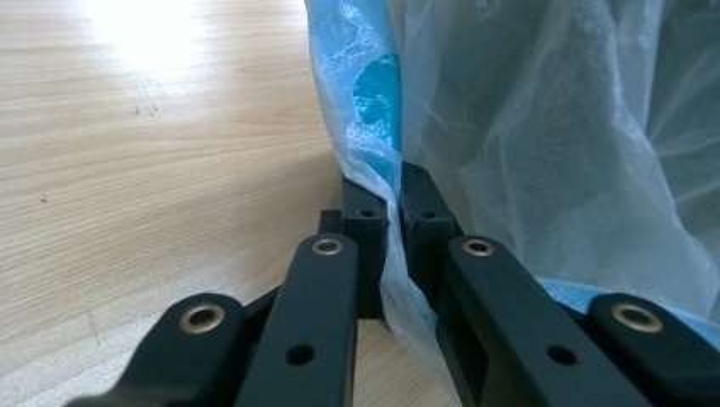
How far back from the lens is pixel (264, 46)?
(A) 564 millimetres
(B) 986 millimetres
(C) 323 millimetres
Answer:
(C)
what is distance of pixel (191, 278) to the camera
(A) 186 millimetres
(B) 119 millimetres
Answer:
(A)
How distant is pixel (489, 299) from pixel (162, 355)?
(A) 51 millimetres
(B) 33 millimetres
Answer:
(A)
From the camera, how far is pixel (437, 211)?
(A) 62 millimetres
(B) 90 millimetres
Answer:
(B)
